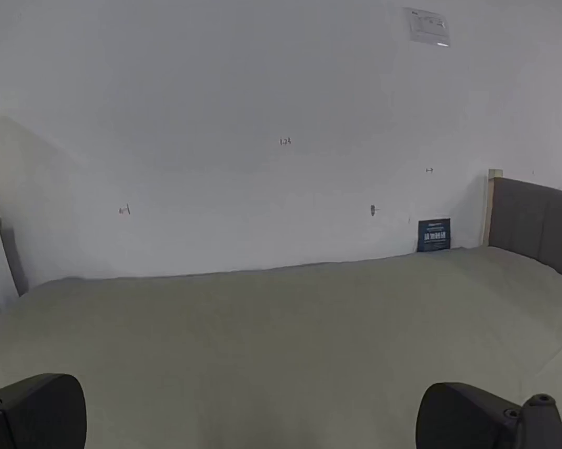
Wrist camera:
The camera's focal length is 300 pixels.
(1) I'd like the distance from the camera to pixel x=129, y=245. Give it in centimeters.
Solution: 108.4
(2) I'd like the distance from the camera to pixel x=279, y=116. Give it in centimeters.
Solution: 104.4
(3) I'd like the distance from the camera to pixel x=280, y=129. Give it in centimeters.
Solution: 105.5
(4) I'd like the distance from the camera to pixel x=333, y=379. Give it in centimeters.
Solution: 50.8
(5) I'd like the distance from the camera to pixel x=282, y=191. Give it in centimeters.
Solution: 110.4
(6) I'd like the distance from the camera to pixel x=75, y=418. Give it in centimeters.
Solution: 6.0
